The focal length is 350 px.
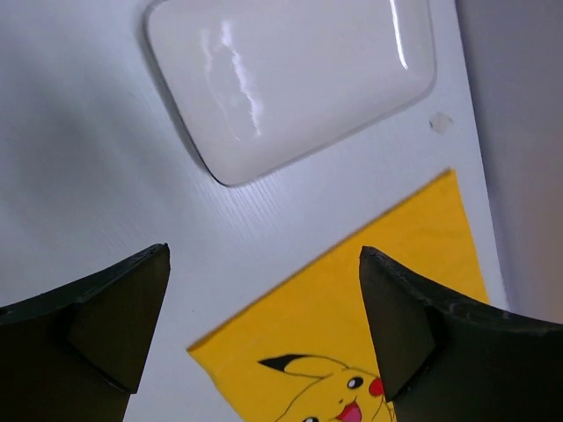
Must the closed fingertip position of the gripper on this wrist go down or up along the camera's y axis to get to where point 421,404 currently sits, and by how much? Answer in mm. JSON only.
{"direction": "down", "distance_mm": 32}

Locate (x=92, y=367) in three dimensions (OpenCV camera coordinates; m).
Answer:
(-0.048, 0.040, 0.089)

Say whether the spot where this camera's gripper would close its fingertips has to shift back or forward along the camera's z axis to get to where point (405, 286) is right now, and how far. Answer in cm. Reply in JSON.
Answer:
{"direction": "back", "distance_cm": 5.3}

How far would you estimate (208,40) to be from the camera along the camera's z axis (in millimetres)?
293

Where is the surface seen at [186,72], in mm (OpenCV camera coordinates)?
(-76, -121, 294)

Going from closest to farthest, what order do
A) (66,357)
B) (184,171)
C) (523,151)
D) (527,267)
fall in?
1. (66,357)
2. (184,171)
3. (523,151)
4. (527,267)

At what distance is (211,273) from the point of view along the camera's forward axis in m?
0.359

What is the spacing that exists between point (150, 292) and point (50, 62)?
231 millimetres

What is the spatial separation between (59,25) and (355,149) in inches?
11.21

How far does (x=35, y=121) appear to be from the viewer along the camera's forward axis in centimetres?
26.7

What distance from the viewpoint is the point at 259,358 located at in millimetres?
413

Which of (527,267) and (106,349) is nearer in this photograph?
(106,349)

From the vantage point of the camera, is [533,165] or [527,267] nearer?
[533,165]

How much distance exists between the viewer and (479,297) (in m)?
0.530

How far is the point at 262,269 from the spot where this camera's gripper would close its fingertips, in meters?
0.233

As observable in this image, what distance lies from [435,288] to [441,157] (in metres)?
0.375

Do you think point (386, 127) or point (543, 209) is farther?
point (543, 209)

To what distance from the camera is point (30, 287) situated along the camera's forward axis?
0.302m

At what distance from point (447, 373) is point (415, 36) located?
1.136 ft

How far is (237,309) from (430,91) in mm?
328

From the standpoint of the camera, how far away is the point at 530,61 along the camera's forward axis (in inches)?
13.19

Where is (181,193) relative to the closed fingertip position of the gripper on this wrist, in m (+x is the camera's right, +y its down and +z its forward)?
(-0.082, -0.036, 0.174)

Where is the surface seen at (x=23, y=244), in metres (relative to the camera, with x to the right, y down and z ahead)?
(-0.214, 0.026, 0.290)

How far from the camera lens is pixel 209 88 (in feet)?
0.998

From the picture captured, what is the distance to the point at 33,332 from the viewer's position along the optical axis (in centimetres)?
6.8

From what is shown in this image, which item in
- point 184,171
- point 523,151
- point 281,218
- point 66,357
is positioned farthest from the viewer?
point 523,151

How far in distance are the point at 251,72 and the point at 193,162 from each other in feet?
0.318
